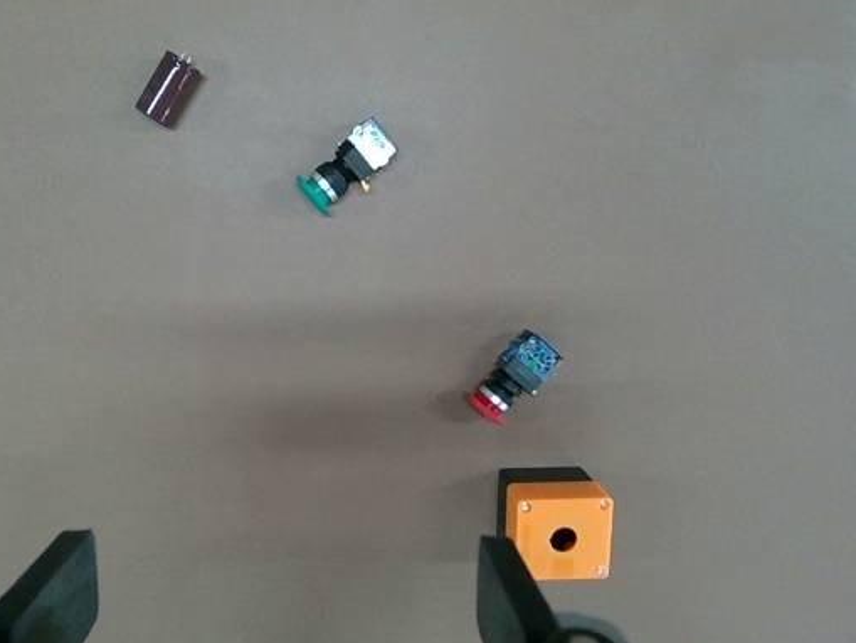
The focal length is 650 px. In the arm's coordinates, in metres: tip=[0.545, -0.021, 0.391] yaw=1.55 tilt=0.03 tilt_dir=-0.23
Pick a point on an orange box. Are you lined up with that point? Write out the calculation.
Orange box: pixel (557, 512)
Where the gripper would land: (320, 318)
Gap right in the image ≈ 0.188 m
Gap up in the image ≈ -0.151 m
Image right, in the arm's axes = (cos(yaw), sin(yaw)) = (cos(1.55), sin(1.55)) = (0.021, 1.000)
Image up, in the arm's axes = (-sin(yaw), cos(yaw)) = (-1.000, 0.021)
Move = gap right × image right + gap up × image up = 0.188 × (0.021, 1.000) + (-0.151) × (-1.000, 0.021) = (0.155, 0.185) m
New position = tip + move = (0.545, -0.021) + (0.155, 0.185) = (0.700, 0.164) m
Distance to move = √(0.155² + 0.185²) = 0.241 m
Lined up (within 0.02 m)? 0.241 ≥ 0.02, so no
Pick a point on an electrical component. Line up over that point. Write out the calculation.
Electrical component: pixel (367, 150)
Where the gripper would land: (320, 318)
Gap right in the image ≈ 0.038 m
Gap up in the image ≈ 0.135 m
Image right, in the arm's axes = (cos(yaw), sin(yaw)) = (cos(1.55), sin(1.55)) = (0.021, 1.000)
Image up, in the arm's axes = (-sin(yaw), cos(yaw)) = (-1.000, 0.021)
Move = gap right × image right + gap up × image up = 0.038 × (0.021, 1.000) + 0.135 × (-1.000, 0.021) = (-0.134, 0.041) m
New position = tip + move = (0.545, -0.021) + (-0.134, 0.041) = (0.411, 0.020) m
Distance to move = √((-0.134)² + 0.041²) = 0.140 m
Lined up before moving (within 0.02 m)? 0.140 ≥ 0.02, so no
